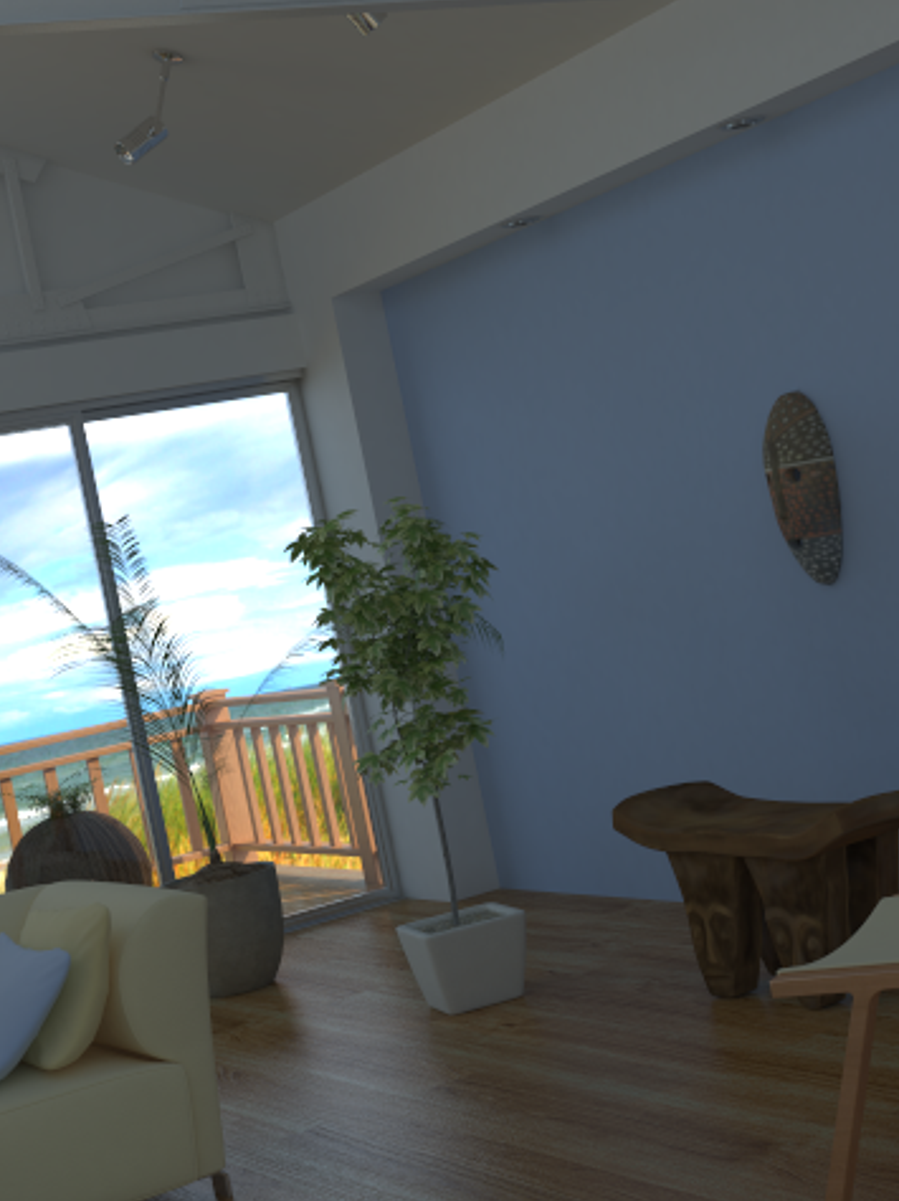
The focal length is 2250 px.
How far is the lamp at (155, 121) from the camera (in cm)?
680.6
